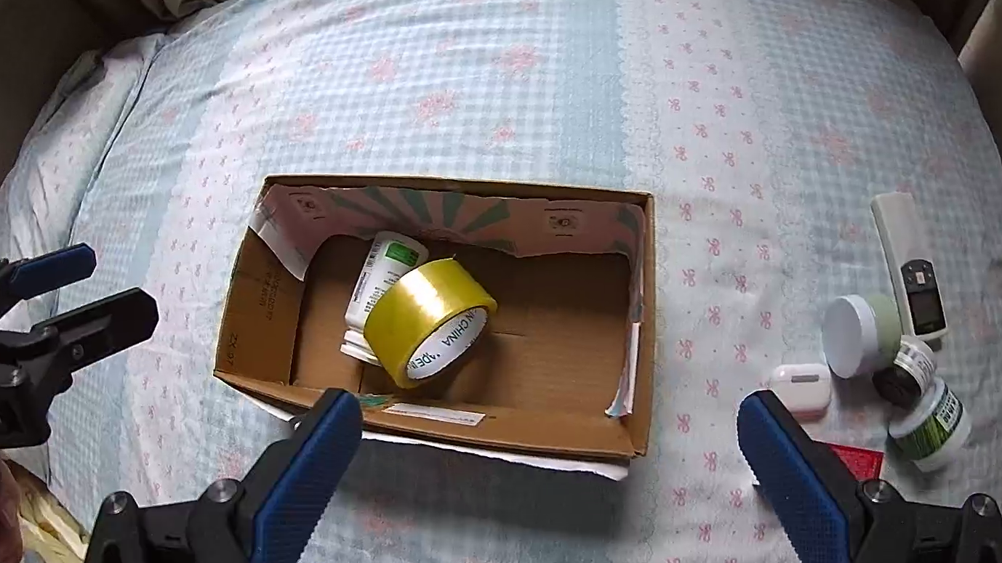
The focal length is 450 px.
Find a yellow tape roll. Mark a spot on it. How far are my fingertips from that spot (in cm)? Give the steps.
Where the fingertips would meet: at (551, 392), depth ≈ 12.9 cm
Yellow tape roll: at (435, 310), depth ≈ 28.2 cm
Ahead = object depth - fingertip depth = 28.2 - 12.9 = 15.3 cm
Right of the fingertips ≈ -7.3 cm
Down from the fingertips ≈ -1.0 cm
Distance = √(ahead² + right² + down²) = √(15.3² + (-7.3)² + (-1.0)²) = 17.0 cm
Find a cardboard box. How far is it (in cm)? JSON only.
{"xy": [568, 343], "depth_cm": 35.4}
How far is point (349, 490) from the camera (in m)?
0.323
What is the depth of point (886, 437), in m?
0.299
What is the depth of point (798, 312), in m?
0.349
